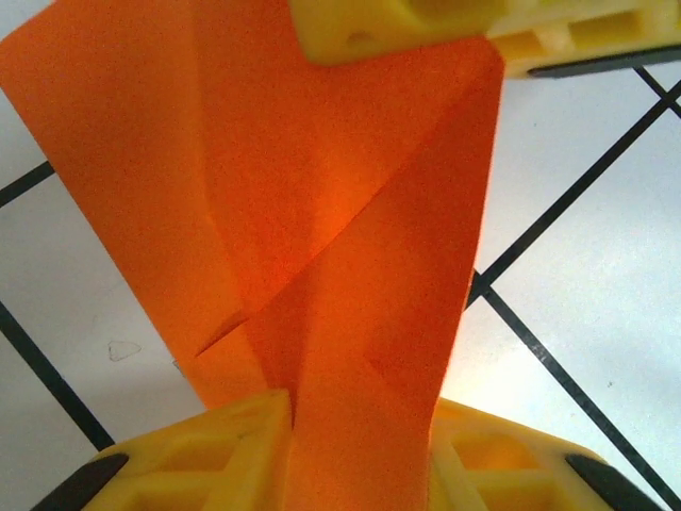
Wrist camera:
direct distance the orange paper at (341, 213)–the spot at (254, 227) ... 24 millimetres
the orange paper at (341, 213) vs the spot at (463, 398) closest ... the orange paper at (341, 213)
lens-to-spot at (254, 227) distance ... 105 millimetres
Distance (the spot at (549, 332), the spot at (167, 417)) ... 107 millimetres
the spot at (167, 417) z distance from camera ... 103 millimetres
the spot at (394, 375) observed depth ... 86 millimetres
estimated depth of the spot at (138, 406) ... 102 millimetres
Euclidean distance the spot at (572, 274) to the spot at (394, 375) ... 76 millimetres
